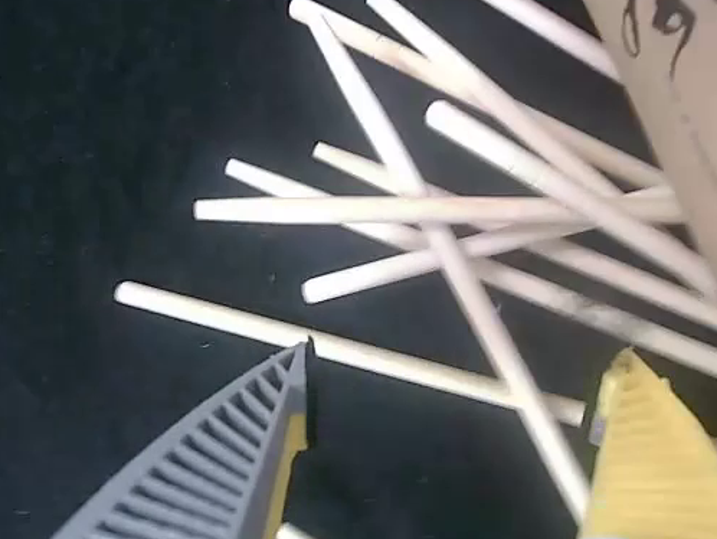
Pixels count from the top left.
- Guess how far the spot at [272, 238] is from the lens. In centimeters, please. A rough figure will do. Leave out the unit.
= 18
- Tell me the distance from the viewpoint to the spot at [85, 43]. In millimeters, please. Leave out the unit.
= 181
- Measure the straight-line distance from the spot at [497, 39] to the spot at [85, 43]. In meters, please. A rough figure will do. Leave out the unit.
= 0.11
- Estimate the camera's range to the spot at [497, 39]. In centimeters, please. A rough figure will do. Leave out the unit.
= 17
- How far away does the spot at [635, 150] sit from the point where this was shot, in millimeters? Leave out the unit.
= 161
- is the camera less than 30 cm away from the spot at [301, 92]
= yes
